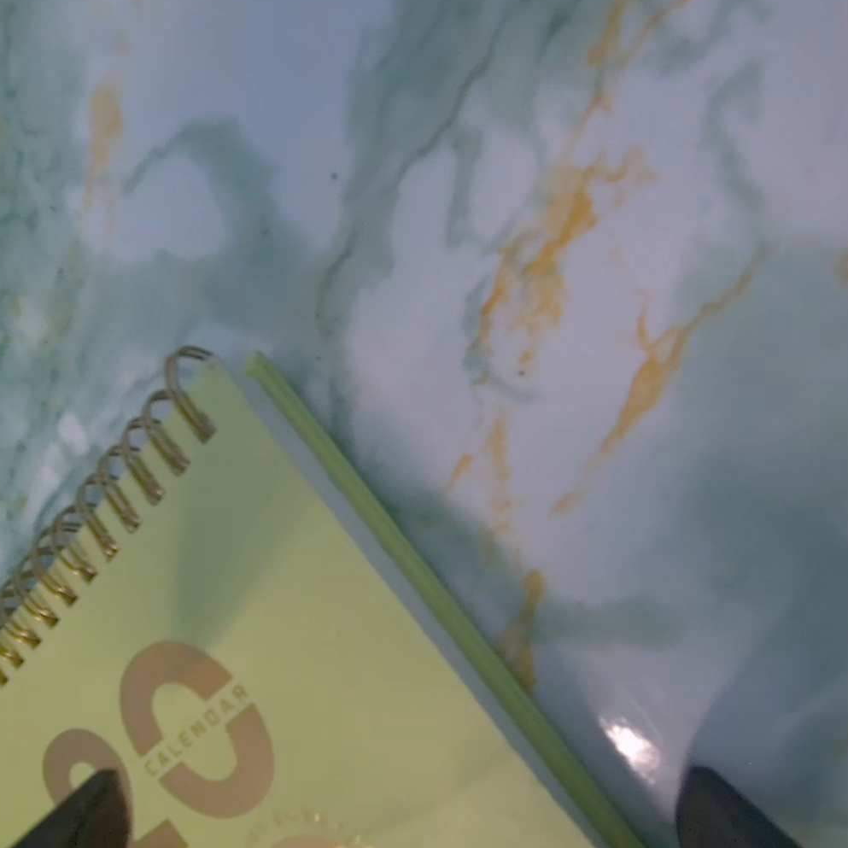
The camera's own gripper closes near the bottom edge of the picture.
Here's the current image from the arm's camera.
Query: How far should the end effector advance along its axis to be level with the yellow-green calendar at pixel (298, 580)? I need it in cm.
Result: 1.4
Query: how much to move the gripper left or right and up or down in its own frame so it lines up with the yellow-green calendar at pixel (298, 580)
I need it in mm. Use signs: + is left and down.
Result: [15, -32]
